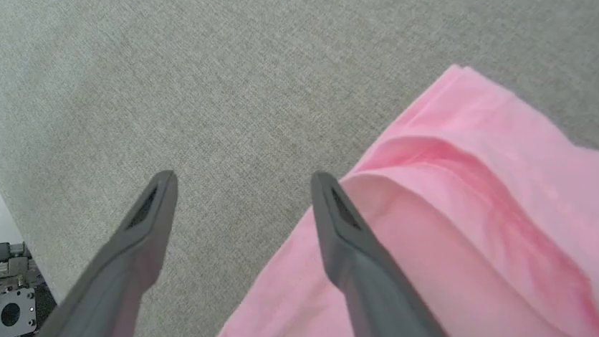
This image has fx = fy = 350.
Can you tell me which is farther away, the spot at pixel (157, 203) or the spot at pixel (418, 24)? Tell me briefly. The spot at pixel (418, 24) is further.
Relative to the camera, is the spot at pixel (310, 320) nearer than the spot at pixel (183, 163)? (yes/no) Yes
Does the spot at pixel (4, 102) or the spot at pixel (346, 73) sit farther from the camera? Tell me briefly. The spot at pixel (4, 102) is the more distant one.
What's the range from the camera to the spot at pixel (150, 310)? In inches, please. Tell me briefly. Roughly 6.1in.
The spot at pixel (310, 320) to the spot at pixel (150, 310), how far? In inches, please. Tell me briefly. About 3.1in.
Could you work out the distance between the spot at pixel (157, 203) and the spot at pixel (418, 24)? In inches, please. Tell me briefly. ~5.9in
